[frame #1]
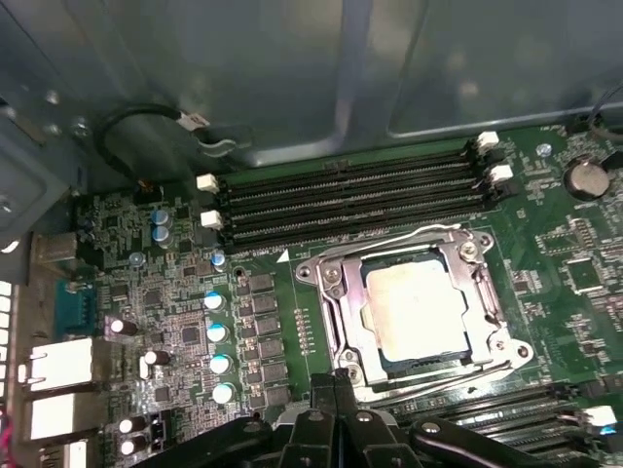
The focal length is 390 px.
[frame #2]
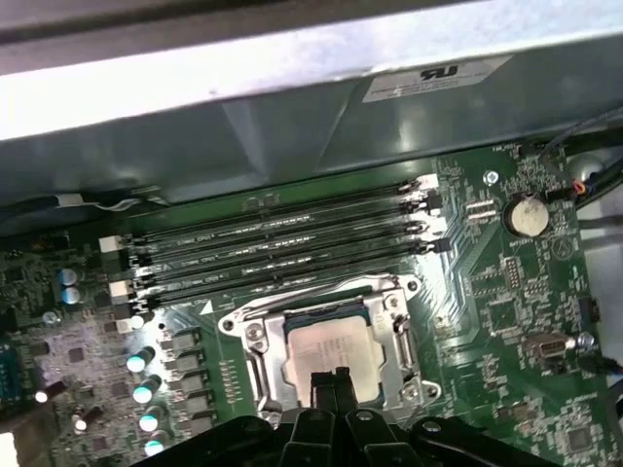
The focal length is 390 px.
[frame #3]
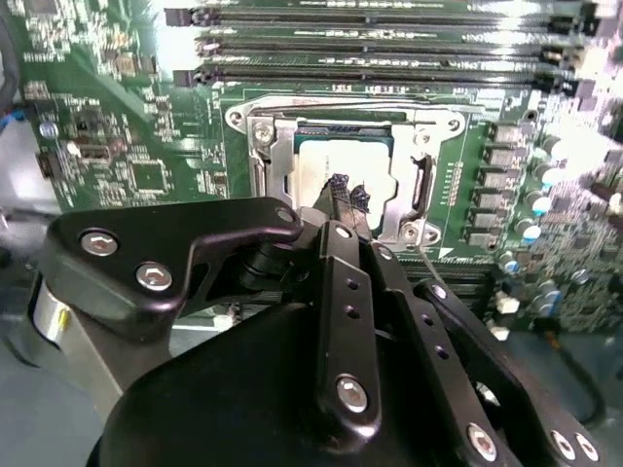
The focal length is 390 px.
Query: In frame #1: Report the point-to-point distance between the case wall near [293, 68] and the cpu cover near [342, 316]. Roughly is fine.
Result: About 110 mm apart.
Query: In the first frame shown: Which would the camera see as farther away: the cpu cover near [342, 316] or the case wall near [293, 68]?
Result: The cpu cover is the more distant one.
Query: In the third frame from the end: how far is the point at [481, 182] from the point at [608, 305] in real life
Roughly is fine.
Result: They're about 86 mm apart.
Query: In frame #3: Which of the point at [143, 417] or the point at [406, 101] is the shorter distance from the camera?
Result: Going with the point at [143, 417].
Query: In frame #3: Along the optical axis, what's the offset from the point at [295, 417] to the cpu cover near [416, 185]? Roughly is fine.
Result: 112 mm more distance.
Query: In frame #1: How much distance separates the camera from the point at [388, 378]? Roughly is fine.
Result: 173 mm.
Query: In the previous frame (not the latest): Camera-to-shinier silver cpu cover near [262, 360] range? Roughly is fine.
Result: Depth: 187 mm.
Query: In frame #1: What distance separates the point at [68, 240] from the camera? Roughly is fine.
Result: The camera is 170 mm from the point at [68, 240].
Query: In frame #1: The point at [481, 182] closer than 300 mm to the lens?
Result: yes
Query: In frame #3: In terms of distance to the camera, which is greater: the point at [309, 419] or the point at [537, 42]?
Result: The point at [537, 42], by depth.
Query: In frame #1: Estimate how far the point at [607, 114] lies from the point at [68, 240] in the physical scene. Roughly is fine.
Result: 298 mm or so.
